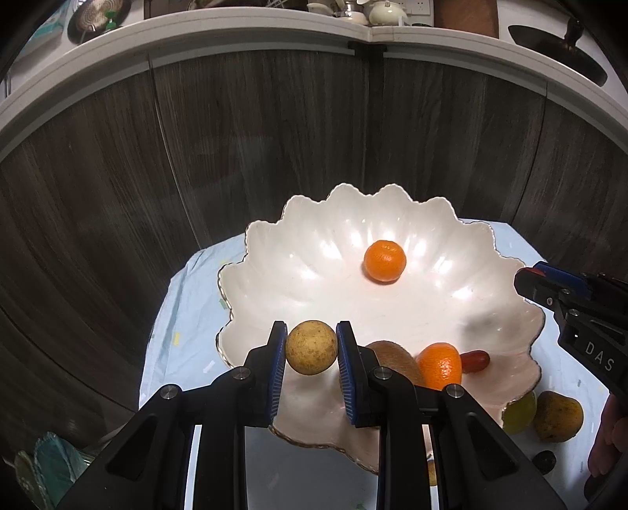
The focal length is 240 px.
Of the small round tan fruit at pixel column 311, row 347 and the white scalloped bowl at pixel column 393, row 314, the one with the larger depth is the white scalloped bowl.
Of the surface at column 478, row 201 and the surface at column 284, row 241, the one with the larger depth is the surface at column 478, row 201.
Of the surface at column 186, row 82 and the surface at column 292, row 117, the one with the larger depth is the surface at column 292, row 117.
Of the surface at column 349, row 467 and the surface at column 473, row 114, the one with the larger depth is the surface at column 473, row 114.
From the lens, the surface at column 109, row 237 is about 0.252 m away.
